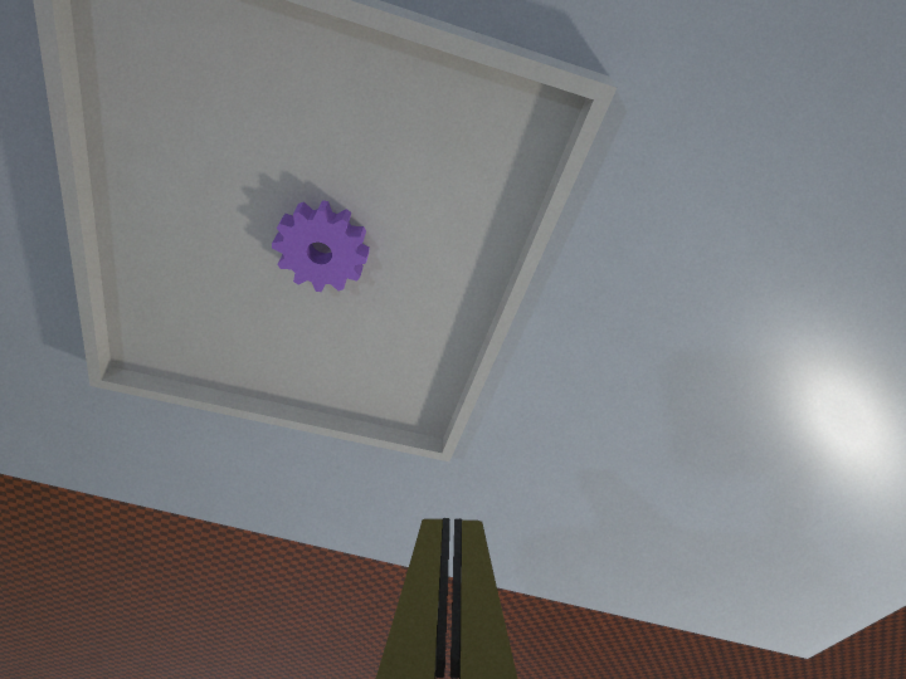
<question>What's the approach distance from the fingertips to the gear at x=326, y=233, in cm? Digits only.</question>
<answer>9.2</answer>
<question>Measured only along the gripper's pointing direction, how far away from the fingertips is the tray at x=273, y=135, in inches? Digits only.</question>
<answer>3.8</answer>
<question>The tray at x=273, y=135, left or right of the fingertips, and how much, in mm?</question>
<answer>left 58</answer>
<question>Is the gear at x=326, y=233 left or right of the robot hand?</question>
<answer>left</answer>
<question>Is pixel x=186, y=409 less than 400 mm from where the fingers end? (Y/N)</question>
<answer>Y</answer>
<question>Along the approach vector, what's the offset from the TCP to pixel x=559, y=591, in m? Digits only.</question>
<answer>0.127</answer>
